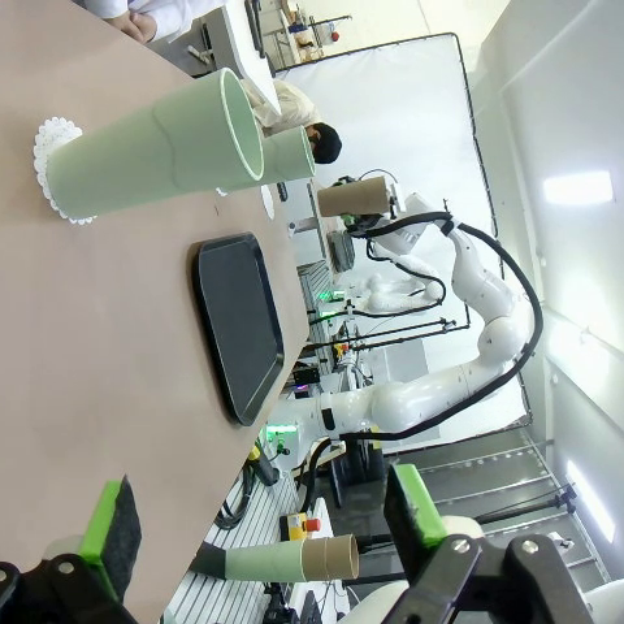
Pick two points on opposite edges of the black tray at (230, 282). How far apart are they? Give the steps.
Actual size ≈ 27.8 cm
Opposite edges: (220, 239), (260, 407)
Apparent size = sqrt((260 - 220)^2 + (407 - 239)^2) = 173 px
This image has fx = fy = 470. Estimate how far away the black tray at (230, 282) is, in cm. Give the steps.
Distance = focal length * actual size / apparent size = 470 * 27.8 / 173 = 75.5 cm
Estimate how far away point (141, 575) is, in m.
0.345
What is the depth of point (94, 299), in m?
0.375
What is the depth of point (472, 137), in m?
3.263
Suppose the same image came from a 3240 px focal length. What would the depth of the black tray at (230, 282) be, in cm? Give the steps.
Distance = focal length * actual size / apparent size = 3240 * 27.8 / 173 = 520.6 cm
